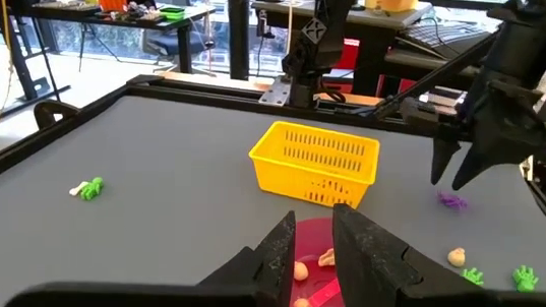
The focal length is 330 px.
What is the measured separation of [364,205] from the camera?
0.433 m

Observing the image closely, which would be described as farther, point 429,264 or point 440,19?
point 440,19

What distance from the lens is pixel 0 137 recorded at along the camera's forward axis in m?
2.235

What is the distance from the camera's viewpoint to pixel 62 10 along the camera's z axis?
195.0cm

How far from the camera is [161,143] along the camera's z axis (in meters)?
0.543

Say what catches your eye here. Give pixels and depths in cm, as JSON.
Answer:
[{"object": "pink bowl", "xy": [318, 306], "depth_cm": 29.7}]

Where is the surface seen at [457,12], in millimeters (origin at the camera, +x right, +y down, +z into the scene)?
(1717, -1314, 3063)

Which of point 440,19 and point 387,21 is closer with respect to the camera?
point 387,21

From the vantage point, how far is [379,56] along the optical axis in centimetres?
95.0

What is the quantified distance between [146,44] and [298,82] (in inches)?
115.41

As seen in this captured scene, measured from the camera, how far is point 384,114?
626 mm

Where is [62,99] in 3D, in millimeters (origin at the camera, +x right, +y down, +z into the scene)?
(-1787, -461, 2794)

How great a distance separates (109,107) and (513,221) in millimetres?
704

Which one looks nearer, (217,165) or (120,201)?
(120,201)

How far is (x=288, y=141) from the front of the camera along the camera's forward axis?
19.95 inches

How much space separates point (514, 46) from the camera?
336mm

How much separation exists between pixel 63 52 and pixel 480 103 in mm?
4165

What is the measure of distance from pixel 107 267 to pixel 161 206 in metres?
0.100
